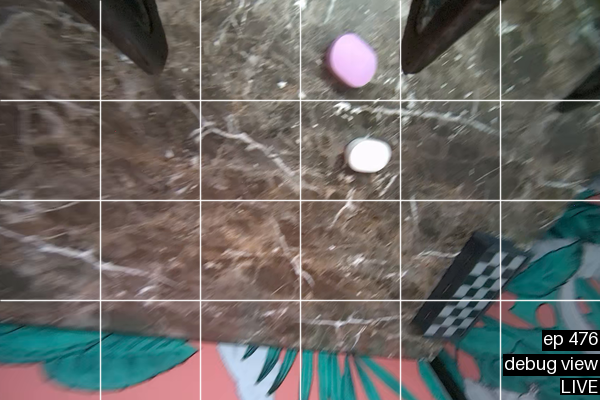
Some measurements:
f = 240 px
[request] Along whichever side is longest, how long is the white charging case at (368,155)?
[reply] About 2.6 in, I think.
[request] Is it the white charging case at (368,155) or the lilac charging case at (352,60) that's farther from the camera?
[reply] The white charging case, by depth.
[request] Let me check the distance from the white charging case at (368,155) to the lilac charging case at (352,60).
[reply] Around 4.4 in, point to point.
